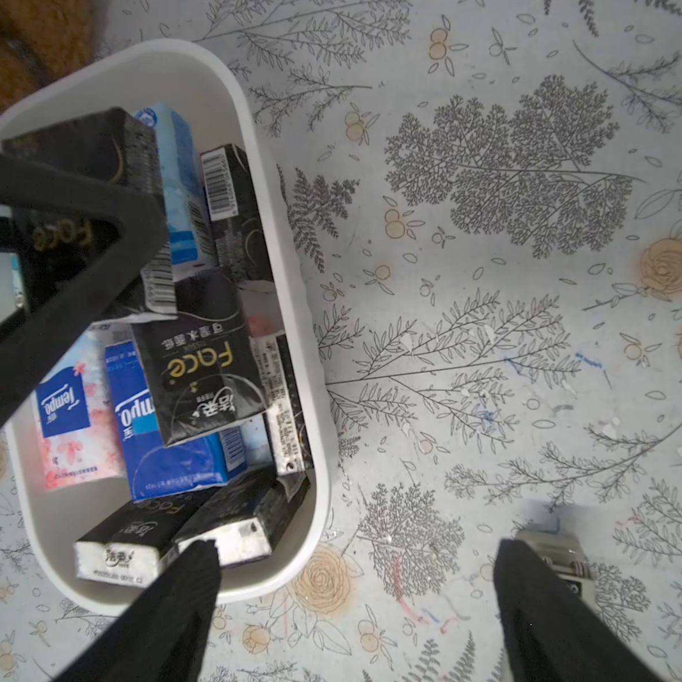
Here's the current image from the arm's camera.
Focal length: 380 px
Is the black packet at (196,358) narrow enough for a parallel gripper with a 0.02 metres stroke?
No.
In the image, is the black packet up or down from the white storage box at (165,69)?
down
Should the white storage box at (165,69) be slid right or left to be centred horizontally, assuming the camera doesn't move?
right
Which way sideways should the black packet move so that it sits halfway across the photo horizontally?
right
